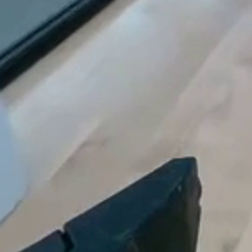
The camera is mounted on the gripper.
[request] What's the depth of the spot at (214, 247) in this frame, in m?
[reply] approximately 0.314 m
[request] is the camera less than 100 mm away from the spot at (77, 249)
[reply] yes
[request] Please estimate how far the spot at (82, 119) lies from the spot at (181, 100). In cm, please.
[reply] approximately 7.6 cm
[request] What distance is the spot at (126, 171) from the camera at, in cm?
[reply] approximately 39.0 cm
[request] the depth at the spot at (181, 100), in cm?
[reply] approximately 44.9 cm
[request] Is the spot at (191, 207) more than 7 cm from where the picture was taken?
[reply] yes
